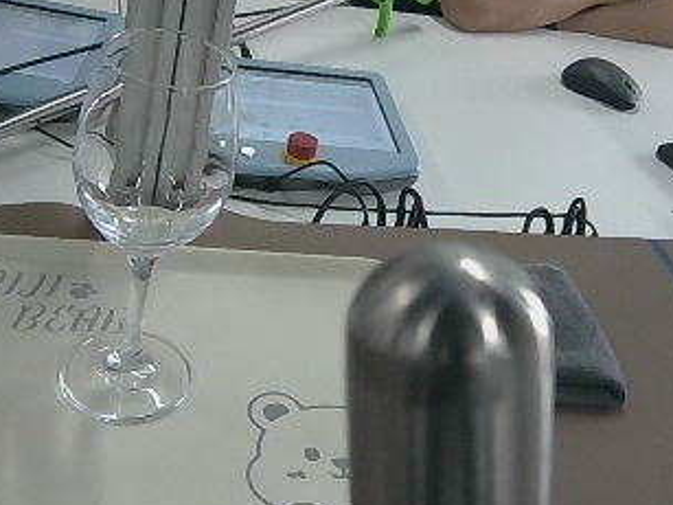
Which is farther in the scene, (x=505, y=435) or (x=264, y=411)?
(x=264, y=411)

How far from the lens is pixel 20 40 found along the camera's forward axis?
41.70 inches

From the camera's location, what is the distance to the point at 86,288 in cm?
62.7

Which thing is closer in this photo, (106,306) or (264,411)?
(264,411)

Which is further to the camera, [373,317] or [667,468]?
[667,468]

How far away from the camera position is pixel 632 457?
60.4 centimetres

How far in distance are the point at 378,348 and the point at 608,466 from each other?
0.531 metres

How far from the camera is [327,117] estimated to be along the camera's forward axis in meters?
1.054

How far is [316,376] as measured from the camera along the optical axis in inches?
23.82

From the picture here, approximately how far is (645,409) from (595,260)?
0.162 metres

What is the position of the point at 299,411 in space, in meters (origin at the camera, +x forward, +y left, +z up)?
(0.579, 0.020, -0.088)

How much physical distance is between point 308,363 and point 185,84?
205 mm

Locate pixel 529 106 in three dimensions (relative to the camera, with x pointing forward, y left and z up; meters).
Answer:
(1.244, -0.239, 0.180)

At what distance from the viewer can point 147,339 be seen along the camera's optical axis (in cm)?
59.8

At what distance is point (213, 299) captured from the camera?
2.110 ft

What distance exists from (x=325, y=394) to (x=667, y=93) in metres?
0.955

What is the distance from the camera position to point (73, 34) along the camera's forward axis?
43.24 inches

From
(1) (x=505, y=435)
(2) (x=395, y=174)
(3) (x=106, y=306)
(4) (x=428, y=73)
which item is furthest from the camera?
(4) (x=428, y=73)

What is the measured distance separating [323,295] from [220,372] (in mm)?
105

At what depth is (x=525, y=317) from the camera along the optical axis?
3.88 inches

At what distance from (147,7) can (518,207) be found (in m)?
0.537

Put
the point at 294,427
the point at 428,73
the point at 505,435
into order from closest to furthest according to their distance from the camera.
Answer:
the point at 505,435 → the point at 294,427 → the point at 428,73

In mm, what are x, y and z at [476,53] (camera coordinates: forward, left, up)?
(1351, -189, 267)
